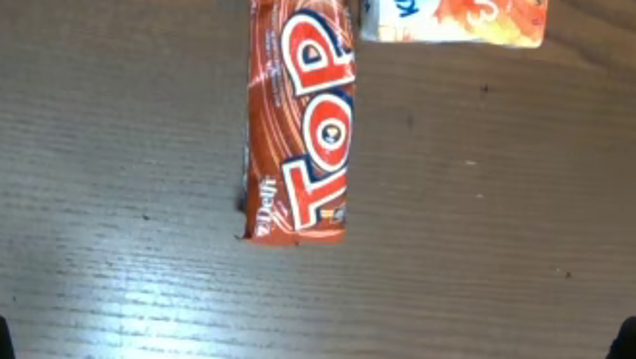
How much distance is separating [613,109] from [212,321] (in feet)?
0.717

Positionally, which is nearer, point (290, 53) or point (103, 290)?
point (290, 53)

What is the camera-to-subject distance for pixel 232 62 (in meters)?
0.261

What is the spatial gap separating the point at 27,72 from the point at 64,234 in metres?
0.071

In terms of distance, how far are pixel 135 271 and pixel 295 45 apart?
0.124 metres

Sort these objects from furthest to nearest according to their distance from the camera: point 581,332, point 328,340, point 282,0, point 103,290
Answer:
point 581,332, point 328,340, point 103,290, point 282,0

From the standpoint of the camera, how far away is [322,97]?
250mm

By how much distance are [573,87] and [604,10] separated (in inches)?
1.50

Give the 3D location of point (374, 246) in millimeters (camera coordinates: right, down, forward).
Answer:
(27, 31, 302)

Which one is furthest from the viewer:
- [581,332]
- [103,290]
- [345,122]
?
[581,332]

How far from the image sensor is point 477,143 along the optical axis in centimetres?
29.7

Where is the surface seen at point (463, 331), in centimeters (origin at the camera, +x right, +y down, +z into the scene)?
(7.4, 7.7, 32.9)

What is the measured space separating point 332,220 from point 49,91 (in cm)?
12.8

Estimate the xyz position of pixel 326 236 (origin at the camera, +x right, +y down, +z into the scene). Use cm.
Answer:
(0.4, 2.4, 27.5)

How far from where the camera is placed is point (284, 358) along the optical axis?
12.27 inches

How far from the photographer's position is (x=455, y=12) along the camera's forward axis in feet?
0.786

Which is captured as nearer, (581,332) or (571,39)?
(571,39)

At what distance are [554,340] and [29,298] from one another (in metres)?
0.263

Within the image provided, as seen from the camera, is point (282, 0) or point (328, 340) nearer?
point (282, 0)

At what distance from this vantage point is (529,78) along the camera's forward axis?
0.292 m

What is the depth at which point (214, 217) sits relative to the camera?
11.07 inches

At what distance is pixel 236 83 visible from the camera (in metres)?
0.264

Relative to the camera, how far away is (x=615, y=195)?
1.058 ft
